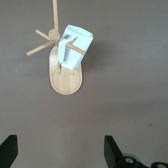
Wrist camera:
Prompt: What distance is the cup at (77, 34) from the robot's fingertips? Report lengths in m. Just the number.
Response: 0.276

